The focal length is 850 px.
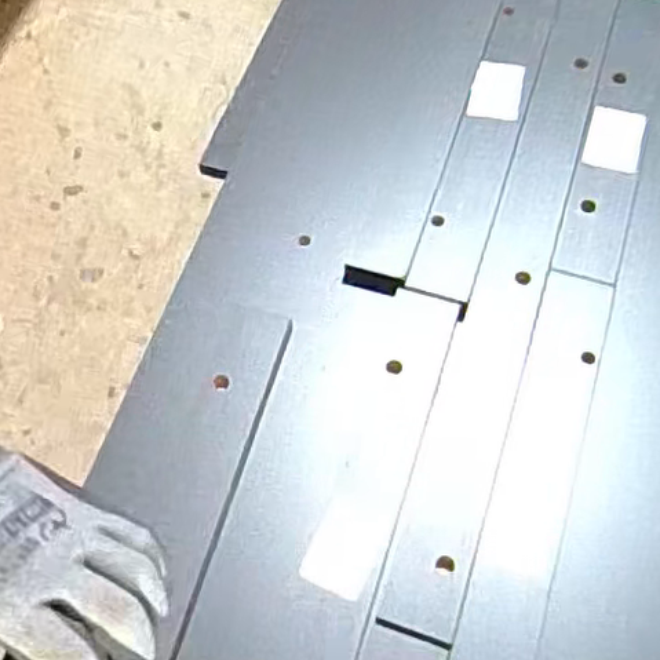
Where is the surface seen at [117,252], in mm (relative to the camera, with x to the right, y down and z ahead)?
(-354, -129, 1400)

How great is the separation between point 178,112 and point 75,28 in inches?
12.37

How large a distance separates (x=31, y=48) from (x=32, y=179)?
32.1 cm

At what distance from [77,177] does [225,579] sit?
108.0 cm

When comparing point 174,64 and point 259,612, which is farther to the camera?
point 174,64

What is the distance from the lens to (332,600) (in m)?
0.555

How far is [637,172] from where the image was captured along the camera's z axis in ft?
2.223

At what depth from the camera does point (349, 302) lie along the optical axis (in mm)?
649

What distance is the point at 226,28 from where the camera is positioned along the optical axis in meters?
1.630

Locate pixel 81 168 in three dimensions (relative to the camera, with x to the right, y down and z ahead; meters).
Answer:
(-0.440, -0.286, 1.485)

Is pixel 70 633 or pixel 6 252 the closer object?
pixel 70 633

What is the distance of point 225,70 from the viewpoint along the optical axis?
1.576 metres

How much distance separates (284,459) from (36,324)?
878mm

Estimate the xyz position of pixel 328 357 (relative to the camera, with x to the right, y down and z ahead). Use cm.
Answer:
(-0.1, 2.0, 62.8)

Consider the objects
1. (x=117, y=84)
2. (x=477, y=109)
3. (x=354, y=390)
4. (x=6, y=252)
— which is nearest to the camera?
(x=354, y=390)

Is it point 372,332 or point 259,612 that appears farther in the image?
point 372,332

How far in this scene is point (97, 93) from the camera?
156.5 cm

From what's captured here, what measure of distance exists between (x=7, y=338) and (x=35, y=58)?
0.610 metres

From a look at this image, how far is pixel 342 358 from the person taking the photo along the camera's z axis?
62.6 cm

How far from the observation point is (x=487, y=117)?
0.708m

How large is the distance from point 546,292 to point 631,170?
134 millimetres

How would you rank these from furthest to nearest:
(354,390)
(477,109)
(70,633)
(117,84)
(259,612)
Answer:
(117,84) > (477,109) > (354,390) > (259,612) > (70,633)

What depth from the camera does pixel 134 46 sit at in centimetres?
162.7
